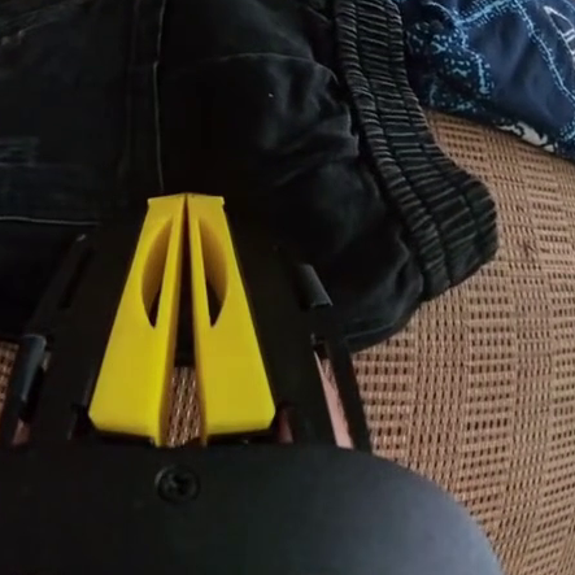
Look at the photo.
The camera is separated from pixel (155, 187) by 20.4 centimeters.
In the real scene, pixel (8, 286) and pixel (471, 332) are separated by 30.3 centimeters, point to point.
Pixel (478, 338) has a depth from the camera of 24.5 centimeters.
